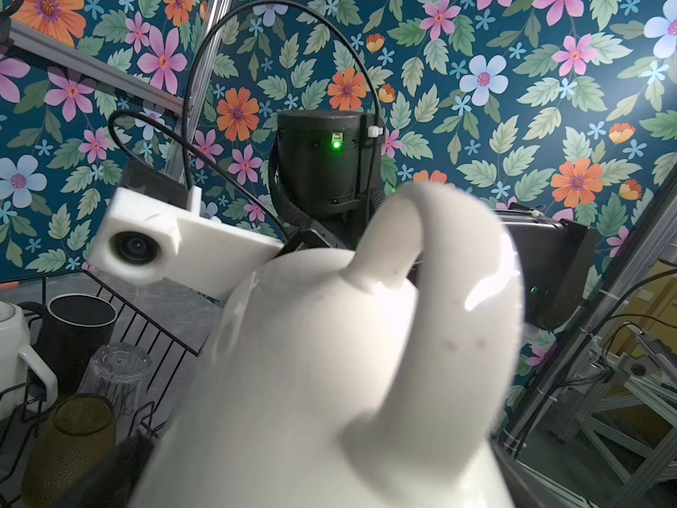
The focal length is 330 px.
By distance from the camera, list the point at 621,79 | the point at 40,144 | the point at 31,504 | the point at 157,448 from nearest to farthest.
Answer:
the point at 157,448 < the point at 31,504 < the point at 40,144 < the point at 621,79

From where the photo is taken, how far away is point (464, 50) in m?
0.716

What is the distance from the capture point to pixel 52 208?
0.601m

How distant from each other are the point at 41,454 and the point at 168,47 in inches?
29.65

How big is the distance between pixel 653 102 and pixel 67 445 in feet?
3.272

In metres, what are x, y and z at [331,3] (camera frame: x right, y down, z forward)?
(-0.020, -0.520, 0.755)

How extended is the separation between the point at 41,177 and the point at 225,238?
647 mm

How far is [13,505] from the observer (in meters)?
0.274

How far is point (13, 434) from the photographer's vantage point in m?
0.318

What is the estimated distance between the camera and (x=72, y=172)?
0.613 metres

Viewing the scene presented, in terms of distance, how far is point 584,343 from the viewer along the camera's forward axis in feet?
2.377

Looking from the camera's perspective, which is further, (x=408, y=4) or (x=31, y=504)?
(x=408, y=4)

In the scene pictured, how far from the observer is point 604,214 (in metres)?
0.704

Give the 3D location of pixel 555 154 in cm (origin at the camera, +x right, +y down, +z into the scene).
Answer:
(42.9, -18.4, 70.8)

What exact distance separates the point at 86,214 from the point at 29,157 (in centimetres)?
16.4

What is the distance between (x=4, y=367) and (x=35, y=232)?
1.306 feet

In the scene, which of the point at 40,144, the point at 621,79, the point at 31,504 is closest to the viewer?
the point at 31,504

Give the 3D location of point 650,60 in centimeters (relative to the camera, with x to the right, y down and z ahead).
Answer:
(55.9, -32.4, 66.5)

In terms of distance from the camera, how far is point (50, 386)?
0.331 m

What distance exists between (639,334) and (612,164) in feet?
1.060

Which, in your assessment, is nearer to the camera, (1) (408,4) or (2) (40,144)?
(2) (40,144)

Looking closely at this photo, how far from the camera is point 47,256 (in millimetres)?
621
